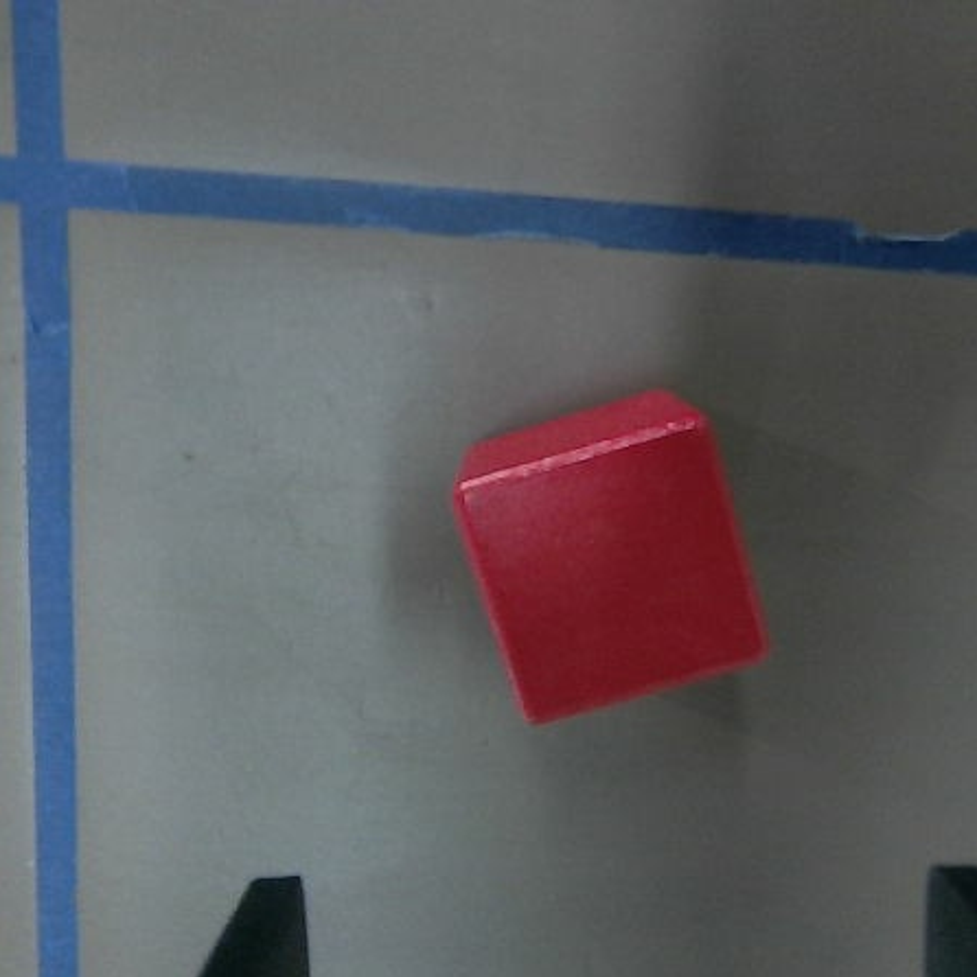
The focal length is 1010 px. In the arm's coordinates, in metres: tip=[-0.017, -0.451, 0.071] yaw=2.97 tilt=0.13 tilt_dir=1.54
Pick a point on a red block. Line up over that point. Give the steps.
Red block: at (594, 513)
Spot straight below the gripper: (577, 703)
Error right in the image ≈ -0.001 m
Error up in the image ≈ 0.056 m
Image right, in the arm's axes = (cos(yaw), sin(yaw)) = (cos(2.97), sin(2.97)) = (-0.985, 0.171)
Image up, in the arm's axes = (-sin(yaw), cos(yaw)) = (-0.171, -0.985)
Move = error right * image right + error up * image up = -0.001 * (-0.985, 0.171) + 0.056 * (-0.171, -0.985) = (-0.009, -0.055) m
New position = tip + move = (-0.017, -0.451) + (-0.009, -0.055) = (-0.026, -0.506) m
Distance to move = sqrt((-0.009)^2 + (-0.055)^2) = 0.056 m
Lined up already (within 0.02 m)? 0.056 >= 0.02, so no
